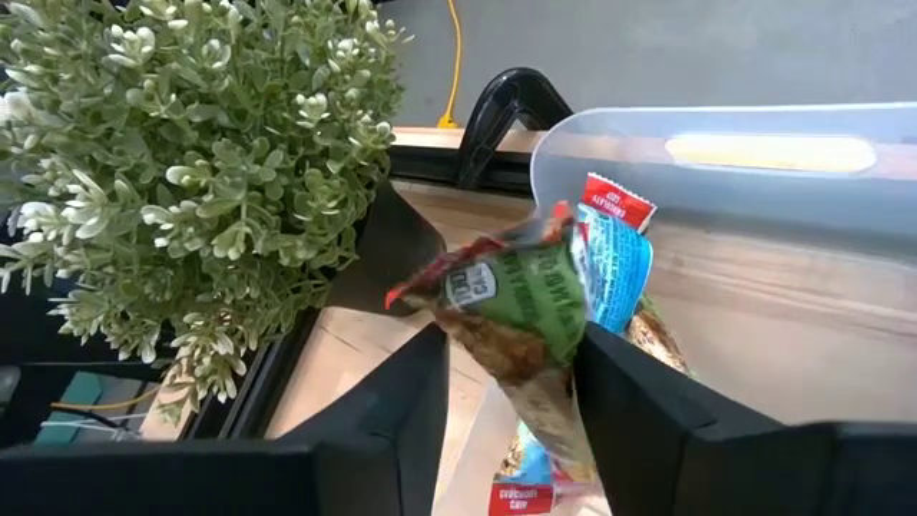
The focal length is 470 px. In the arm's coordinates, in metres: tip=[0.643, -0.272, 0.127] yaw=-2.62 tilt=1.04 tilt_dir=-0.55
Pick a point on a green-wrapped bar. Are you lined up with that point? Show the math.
Green-wrapped bar: at (523, 307)
Spot straight below the gripper: (507, 339)
Offset right in the picture ≈ 0.015 m
Offset up in the picture ≈ -0.002 m
Picture right, in the arm's axes = (cos(yaw), sin(yaw)) = (cos(-2.62), sin(-2.62)) = (-0.867, -0.498)
Picture up, in the arm's axes = (-sin(yaw), cos(yaw)) = (0.498, -0.867)
Move = offset right × picture right + offset up × picture up = 0.015 × (-0.867, -0.498) + (-0.002) × (0.498, -0.867) = (-0.014, -0.006) m
Target = tip + move = (0.643, -0.272) + (-0.014, -0.006) = (0.629, -0.278) m
Length of the move = √((-0.014)² + (-0.006)²) = 0.015 m
Lined up (within 0.02 m)? 0.015 < 0.02, so yes
